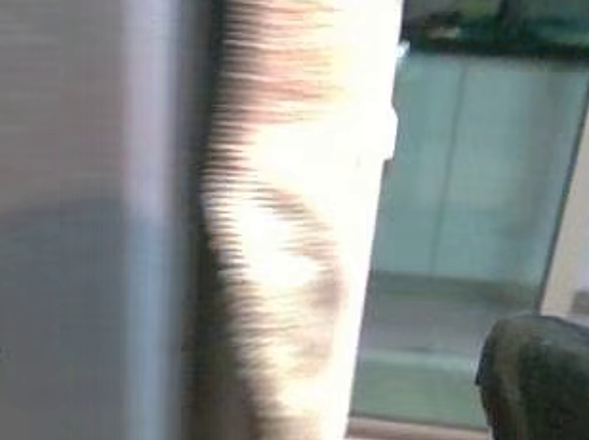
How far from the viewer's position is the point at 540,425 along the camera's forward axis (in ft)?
0.30

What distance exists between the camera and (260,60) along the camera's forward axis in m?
0.15

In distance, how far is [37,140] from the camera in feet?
0.49

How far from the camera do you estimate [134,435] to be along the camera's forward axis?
0.577 ft

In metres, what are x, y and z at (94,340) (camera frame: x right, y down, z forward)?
(-0.044, 0.027, 0.166)

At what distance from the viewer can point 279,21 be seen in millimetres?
146

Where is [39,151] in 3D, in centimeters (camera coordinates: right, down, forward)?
(-5.1, -1.4, 15.0)

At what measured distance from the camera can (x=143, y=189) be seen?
152 millimetres

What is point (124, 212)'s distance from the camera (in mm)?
154

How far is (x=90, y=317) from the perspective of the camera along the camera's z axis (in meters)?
0.16

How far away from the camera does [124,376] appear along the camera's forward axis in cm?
17.0

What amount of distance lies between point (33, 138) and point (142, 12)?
3.3 cm

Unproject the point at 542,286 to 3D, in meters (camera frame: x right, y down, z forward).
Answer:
(0.396, 0.110, 1.319)
